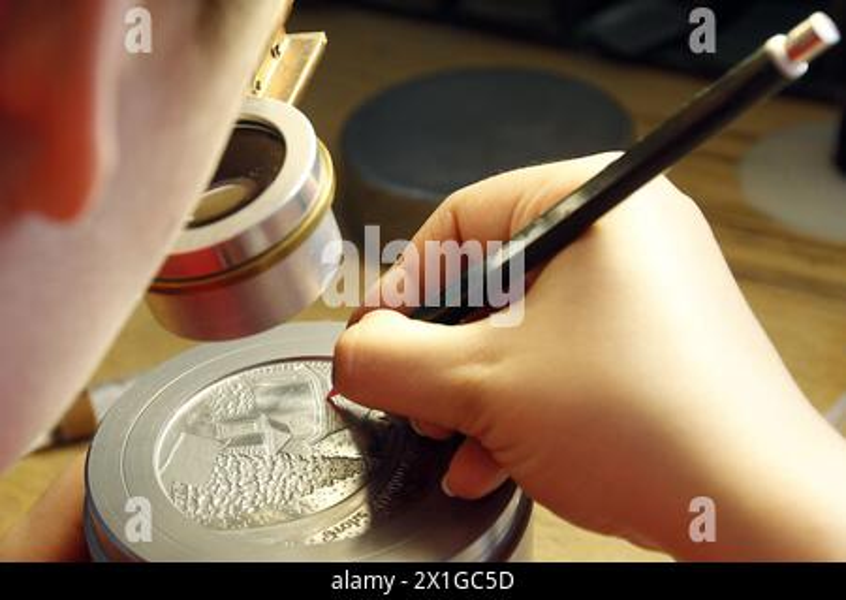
**Check the length of the circular metal container at pixel (277, 467). A rough figure will do.**
5 inches

**the depth at the circular metal container at pixel (277, 467)? A rough figure will do.**
20 inches

